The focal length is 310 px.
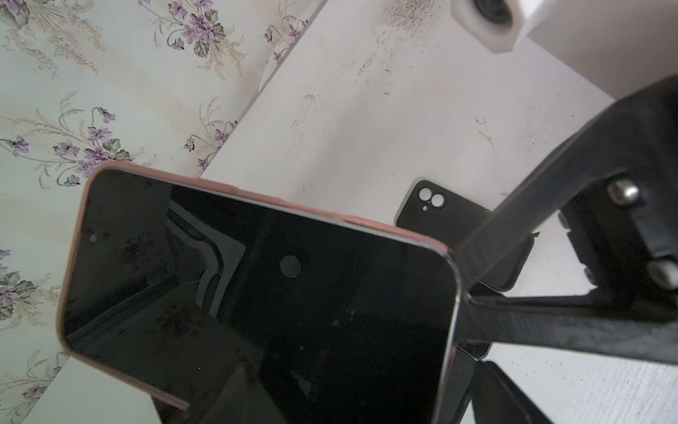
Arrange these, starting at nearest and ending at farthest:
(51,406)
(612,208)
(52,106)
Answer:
(612,208) < (52,106) < (51,406)

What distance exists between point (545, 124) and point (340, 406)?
0.410 meters

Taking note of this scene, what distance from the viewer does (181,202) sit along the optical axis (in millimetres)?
113

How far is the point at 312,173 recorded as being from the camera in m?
0.473

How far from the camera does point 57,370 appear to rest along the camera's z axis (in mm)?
545

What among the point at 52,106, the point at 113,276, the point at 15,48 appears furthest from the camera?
the point at 52,106

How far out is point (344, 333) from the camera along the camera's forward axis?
10.2 cm

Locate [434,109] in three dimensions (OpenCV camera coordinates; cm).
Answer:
(13.8, -13.7, 43.2)

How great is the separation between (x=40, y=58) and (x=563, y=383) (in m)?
0.668

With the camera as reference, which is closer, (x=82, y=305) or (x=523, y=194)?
(x=523, y=194)

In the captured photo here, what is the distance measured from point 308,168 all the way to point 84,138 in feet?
1.001

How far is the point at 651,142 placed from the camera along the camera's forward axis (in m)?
0.069

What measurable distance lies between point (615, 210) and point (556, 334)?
37 mm

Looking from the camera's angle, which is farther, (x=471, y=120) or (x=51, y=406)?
(x=51, y=406)

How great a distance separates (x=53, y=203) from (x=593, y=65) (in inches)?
23.57

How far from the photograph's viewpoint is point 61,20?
1.267ft

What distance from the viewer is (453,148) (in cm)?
40.5

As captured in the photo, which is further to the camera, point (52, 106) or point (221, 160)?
point (221, 160)

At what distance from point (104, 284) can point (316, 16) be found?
618 millimetres

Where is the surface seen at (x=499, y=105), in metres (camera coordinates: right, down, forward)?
(0.218, -0.135, 0.400)

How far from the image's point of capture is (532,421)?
67 millimetres

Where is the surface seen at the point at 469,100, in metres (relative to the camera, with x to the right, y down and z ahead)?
(0.183, -0.146, 0.418)

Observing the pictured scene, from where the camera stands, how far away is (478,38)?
123 mm
